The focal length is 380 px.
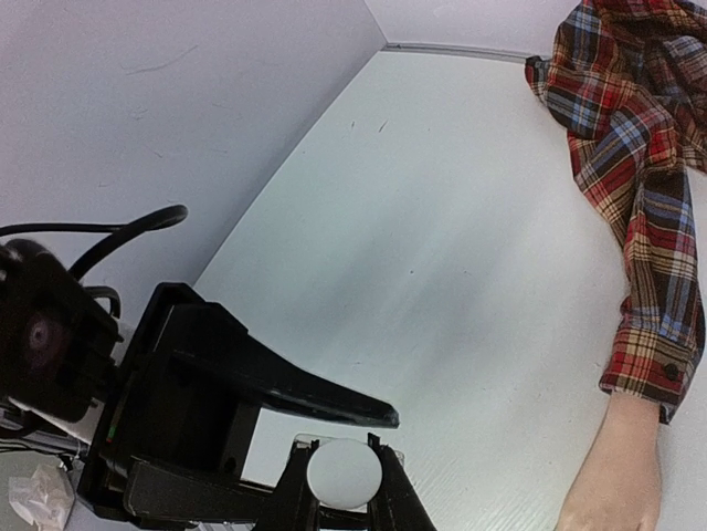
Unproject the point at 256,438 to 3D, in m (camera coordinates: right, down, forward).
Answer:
(-0.108, 0.210, 0.425)

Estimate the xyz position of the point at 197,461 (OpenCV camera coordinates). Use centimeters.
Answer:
(-5.8, 7.7, 12.9)

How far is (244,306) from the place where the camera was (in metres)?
0.535

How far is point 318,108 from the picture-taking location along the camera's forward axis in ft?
2.216

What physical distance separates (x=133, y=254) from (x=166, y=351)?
1.653 feet

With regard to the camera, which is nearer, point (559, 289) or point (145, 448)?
point (145, 448)

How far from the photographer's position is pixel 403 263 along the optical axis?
0.436 meters

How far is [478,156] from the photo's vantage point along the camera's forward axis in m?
0.449

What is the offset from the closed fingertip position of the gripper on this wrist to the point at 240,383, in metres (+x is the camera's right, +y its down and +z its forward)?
(-0.038, -0.011, 0.029)

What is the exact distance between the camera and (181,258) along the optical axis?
0.609 metres

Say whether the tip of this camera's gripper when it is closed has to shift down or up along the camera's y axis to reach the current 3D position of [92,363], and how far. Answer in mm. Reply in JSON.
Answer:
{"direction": "up", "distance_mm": 23}

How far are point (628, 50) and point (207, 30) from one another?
1.916 feet

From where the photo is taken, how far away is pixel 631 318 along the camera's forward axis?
0.243 metres

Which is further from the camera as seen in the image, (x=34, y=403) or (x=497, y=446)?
(x=497, y=446)

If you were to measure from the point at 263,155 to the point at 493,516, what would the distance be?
0.620 metres

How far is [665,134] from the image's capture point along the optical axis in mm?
261

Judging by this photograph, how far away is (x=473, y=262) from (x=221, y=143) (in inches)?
17.03

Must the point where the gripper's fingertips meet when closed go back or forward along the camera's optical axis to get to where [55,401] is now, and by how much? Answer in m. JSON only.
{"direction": "back", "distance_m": 0.018}

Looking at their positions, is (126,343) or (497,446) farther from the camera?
(497,446)

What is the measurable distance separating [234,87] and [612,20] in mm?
556

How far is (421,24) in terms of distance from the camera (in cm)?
60.2

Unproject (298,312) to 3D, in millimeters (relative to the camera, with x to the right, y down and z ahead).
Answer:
(-59, 59, 481)

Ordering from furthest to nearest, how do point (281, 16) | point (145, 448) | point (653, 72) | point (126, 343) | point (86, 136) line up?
1. point (281, 16)
2. point (86, 136)
3. point (653, 72)
4. point (126, 343)
5. point (145, 448)

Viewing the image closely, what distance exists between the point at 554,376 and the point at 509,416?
0.054m

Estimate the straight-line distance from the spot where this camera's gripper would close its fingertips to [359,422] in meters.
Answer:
0.028

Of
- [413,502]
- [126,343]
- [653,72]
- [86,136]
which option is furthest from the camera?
[86,136]

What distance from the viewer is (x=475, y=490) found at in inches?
11.36
